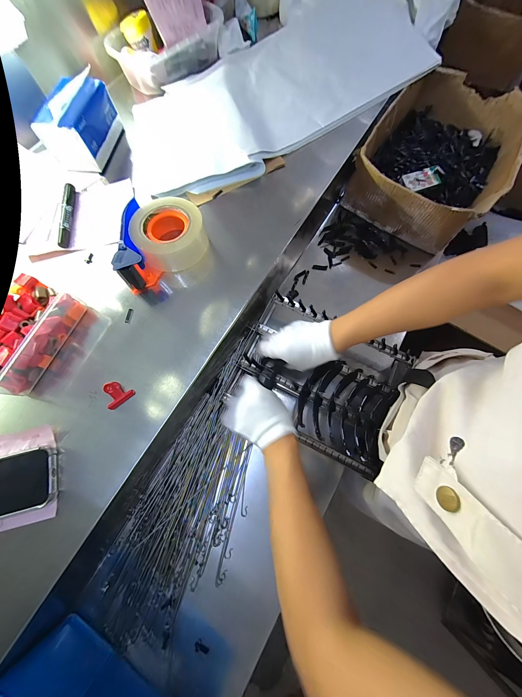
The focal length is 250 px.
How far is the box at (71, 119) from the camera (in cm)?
49.9
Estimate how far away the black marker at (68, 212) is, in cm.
47.8
